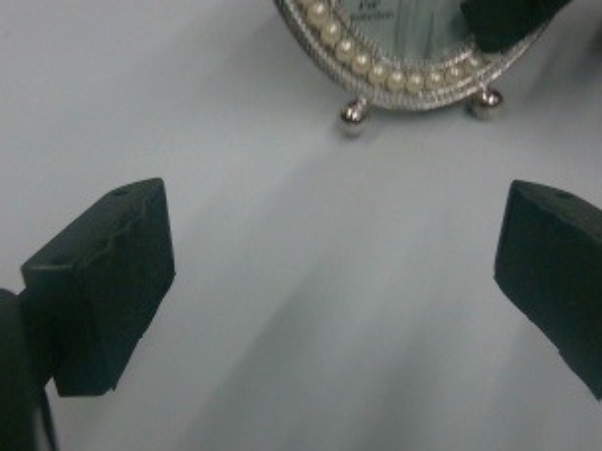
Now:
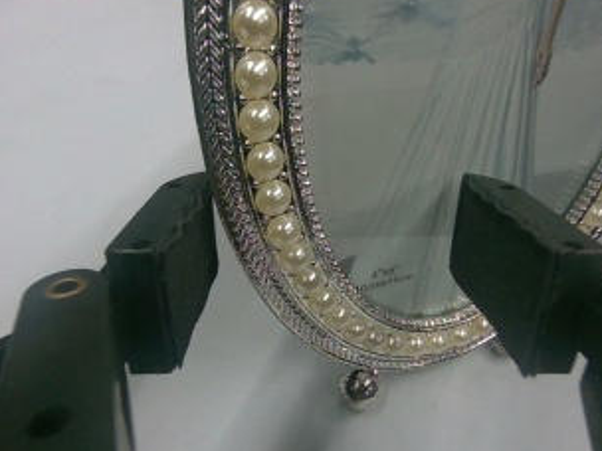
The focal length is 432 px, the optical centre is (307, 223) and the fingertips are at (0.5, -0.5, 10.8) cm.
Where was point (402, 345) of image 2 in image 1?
[384, 76]
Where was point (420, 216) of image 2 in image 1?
out of view
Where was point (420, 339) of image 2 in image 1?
[400, 75]
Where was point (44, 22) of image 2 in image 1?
out of view
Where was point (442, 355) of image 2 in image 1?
[418, 93]
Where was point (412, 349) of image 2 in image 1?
[392, 81]
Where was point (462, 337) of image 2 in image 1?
[436, 81]
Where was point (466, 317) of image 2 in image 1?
[440, 66]
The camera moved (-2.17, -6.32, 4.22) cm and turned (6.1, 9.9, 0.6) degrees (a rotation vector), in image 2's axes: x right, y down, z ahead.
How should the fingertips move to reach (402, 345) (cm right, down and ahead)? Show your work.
In image 1: (384, 76)
Lens distortion: small
Without the rotation = (384, 76) rotated by (-6.1, -9.9, -0.6) degrees = (306, 127)
Disparity in y = 127 − 345 = -218 px
Pixels from centre = 127 − 223 = -96 px
Depth = (focal length × move down − pixels from centre × move ahead) / disparity = (432 × (-6.32) − (-96) × 4.22) / (-218) = (-2730.24 − (-405.12)) / (-218) = -2325.12 / (-218) = 10.7 cm
Right of the camera = (x − centre x) × depth / focal length = (402 − 307) × 10.7 / 432 = 2.4 cm
Down from the camera = (y − centre y) × depth / focal length = (345 − 223) × 10.7 / 432 = 3.0 cm
Offset = (right, down, depth) − fingertips = (2.4, 3.0, 10.7) − (0.5, -0.5, 10.8) = (1.9, 3.5, -0.1) cm
Would the fingertips close on that exact spot? no
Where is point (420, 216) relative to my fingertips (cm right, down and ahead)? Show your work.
In image 1: out of view, so can't triangulate
Depth by eye ≈ 10.6 cm
Right of the camera = (x − centre x) × depth / focal length = (420 − 307) × 10.6 / 432 = 2.8 cm
Down from the camera = (y − centre y) × depth / focal length = (216 − 223) × 10.6 / 432 = -0.2 cm
Offset = (right, down, depth) − fingertips = (2.8, -0.2, 10.6) − (0.5, -0.5, 10.8) = (2.3, 0.3, -0.2) cm
Would the fingertips close on that exact spot? maybe
